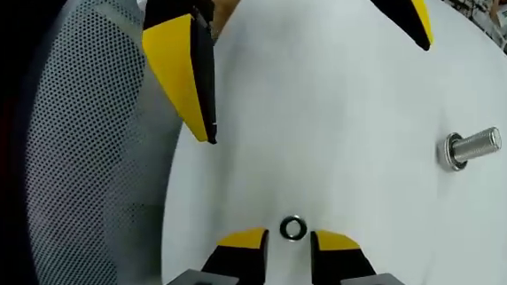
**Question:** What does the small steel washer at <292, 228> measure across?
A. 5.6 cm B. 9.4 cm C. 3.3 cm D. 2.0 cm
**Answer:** D.

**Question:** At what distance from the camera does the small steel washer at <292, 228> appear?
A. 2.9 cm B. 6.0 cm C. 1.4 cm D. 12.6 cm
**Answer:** D.

